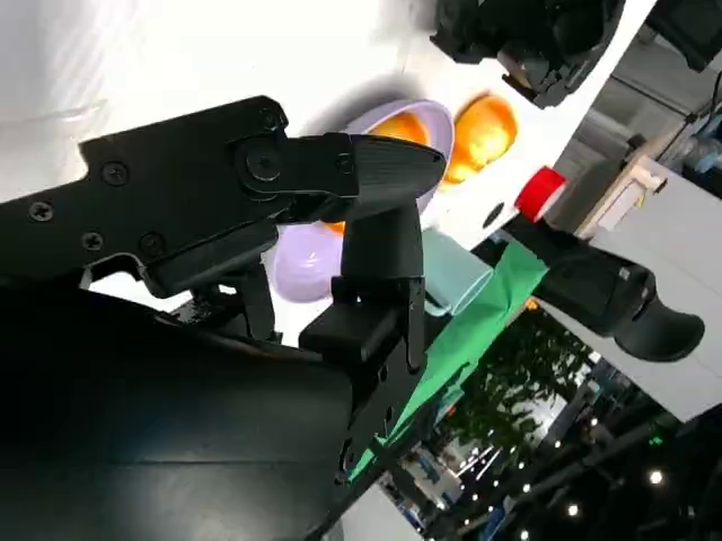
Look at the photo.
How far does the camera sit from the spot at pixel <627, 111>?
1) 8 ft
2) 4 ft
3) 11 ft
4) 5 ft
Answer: 1
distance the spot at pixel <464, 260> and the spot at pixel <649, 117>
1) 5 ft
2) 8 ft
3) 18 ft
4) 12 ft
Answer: 2
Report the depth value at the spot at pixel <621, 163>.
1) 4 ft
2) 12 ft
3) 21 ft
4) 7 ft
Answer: 4
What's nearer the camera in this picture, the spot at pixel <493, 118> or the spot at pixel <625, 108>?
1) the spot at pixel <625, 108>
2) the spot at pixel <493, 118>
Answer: 2
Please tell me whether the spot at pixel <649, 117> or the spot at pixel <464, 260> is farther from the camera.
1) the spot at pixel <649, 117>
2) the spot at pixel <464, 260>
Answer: 1
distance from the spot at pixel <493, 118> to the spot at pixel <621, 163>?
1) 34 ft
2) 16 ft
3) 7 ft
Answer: 3
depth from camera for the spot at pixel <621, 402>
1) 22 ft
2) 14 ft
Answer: 2
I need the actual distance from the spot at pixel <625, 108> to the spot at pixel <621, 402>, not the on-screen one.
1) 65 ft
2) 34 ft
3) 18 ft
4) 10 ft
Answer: 4
